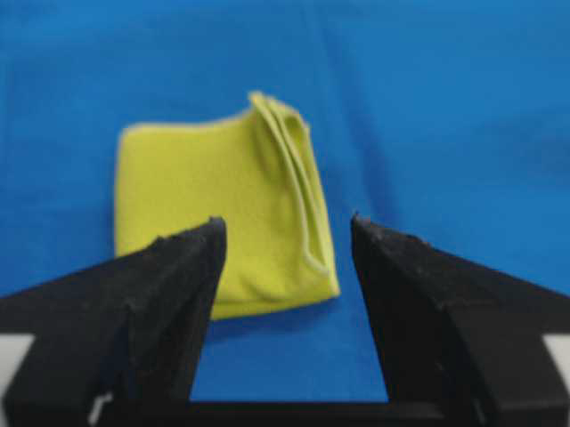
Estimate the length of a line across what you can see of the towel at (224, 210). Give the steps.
Actual size ≈ 14.0 cm
Opposite edges: (115, 235), (321, 189)
Apparent size = √((321 − 115)² + (235 − 189)²) = 211 px
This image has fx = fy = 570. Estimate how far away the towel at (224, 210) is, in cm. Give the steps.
Distance from the camera = focal length × actual size ÷ apparent size = 570 × 14.0 ÷ 211 = 37.8 cm
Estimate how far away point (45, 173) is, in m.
0.439
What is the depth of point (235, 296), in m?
0.348
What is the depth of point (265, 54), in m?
0.476
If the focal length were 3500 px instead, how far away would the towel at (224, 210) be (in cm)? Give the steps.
Distance from the camera = focal length × actual size ÷ apparent size = 3500 × 14.0 ÷ 211 = 232.2 cm
